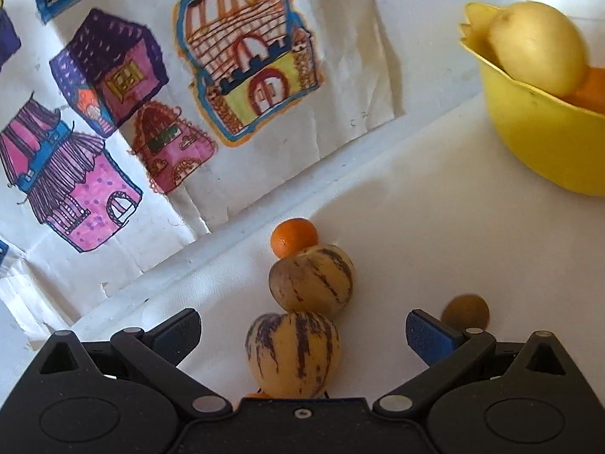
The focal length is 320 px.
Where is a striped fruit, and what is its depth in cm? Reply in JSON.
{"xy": [293, 350], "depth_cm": 14.4}
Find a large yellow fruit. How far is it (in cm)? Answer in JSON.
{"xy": [537, 44], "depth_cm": 10.3}
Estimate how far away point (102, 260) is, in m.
0.199
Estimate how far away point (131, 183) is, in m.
0.178
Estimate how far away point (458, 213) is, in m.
0.207
